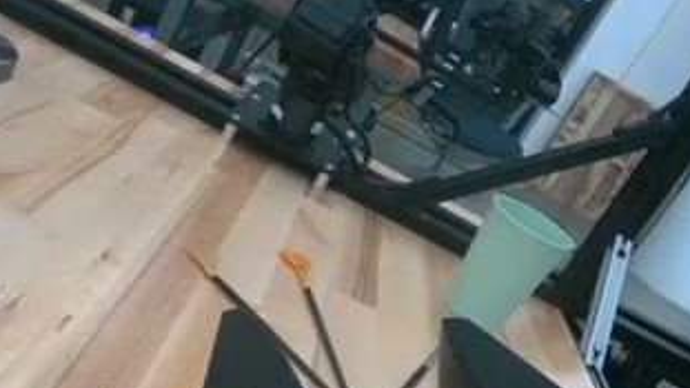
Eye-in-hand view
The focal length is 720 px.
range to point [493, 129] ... 340 centimetres
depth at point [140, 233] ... 50 centimetres
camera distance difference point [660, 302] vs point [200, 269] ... 340 centimetres
